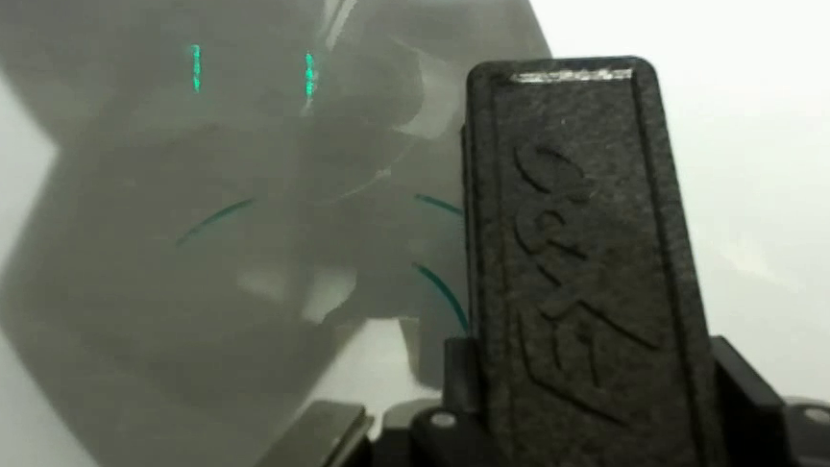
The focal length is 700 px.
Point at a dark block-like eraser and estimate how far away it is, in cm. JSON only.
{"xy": [589, 324], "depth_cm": 14.4}
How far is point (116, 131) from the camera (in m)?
0.24
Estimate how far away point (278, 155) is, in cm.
24.2
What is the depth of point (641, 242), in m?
0.15
